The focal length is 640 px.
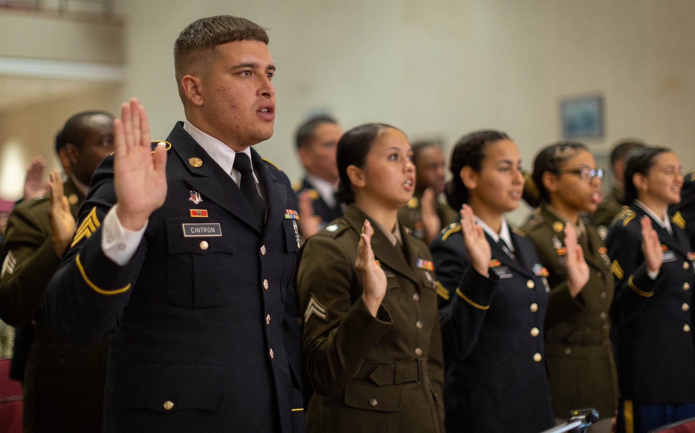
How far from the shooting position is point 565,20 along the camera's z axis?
571 cm

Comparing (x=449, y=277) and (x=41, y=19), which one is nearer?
(x=449, y=277)

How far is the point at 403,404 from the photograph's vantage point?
1923mm

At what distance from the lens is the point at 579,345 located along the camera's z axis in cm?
268

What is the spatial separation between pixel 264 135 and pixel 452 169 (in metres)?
1.35

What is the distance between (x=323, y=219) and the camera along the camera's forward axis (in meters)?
3.97

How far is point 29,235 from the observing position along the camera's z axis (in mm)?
2338

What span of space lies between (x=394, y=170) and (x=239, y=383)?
105 cm

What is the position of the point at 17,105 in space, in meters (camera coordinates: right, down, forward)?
(-6.26, -2.11, 12.10)

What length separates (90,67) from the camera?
997cm

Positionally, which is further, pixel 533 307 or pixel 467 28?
pixel 467 28

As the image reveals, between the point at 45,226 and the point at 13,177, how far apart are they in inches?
447

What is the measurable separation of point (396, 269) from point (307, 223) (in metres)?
1.20

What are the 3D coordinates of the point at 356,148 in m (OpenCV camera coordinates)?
(0.03, -0.24, 2.27)

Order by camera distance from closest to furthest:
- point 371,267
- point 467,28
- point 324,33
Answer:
point 371,267, point 467,28, point 324,33

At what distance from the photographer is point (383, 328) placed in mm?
1712

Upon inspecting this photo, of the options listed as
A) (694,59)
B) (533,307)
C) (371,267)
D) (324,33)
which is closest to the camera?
(371,267)

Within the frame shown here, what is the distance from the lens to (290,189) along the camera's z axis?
1.79 m

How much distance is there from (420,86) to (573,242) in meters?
4.74

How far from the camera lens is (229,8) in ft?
28.9

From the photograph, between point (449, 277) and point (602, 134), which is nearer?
point (449, 277)

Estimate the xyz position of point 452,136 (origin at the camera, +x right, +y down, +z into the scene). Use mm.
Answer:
(1100, -845, 6703)

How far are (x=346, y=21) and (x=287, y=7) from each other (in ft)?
3.50
